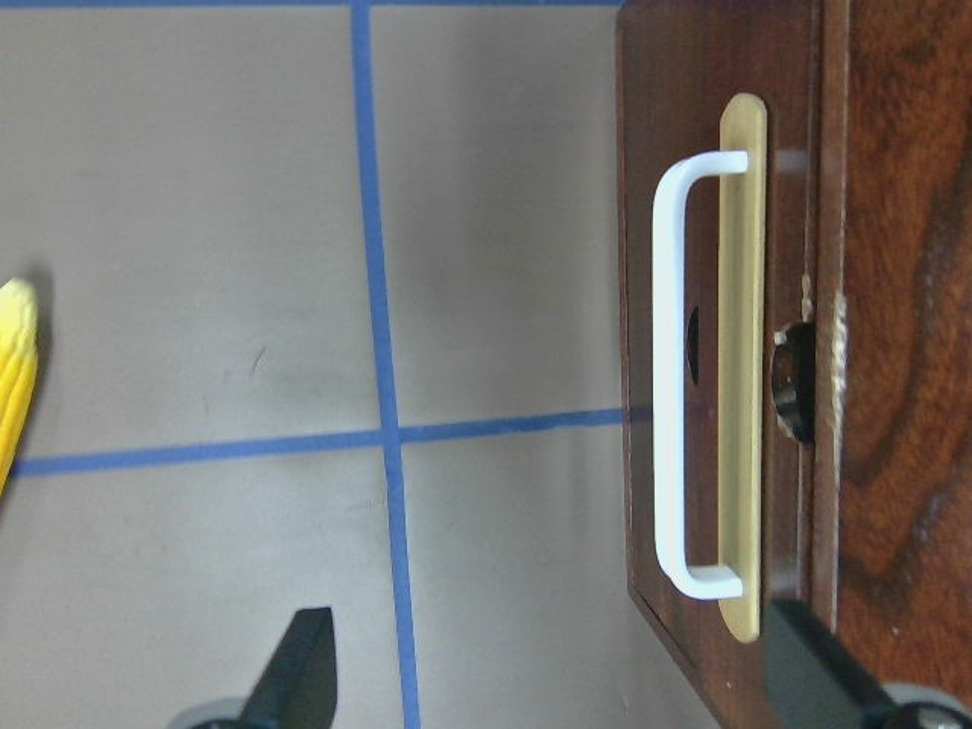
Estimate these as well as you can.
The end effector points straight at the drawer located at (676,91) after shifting 2.8 in right and 6.4 in up.
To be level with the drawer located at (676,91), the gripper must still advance 6.9 in.
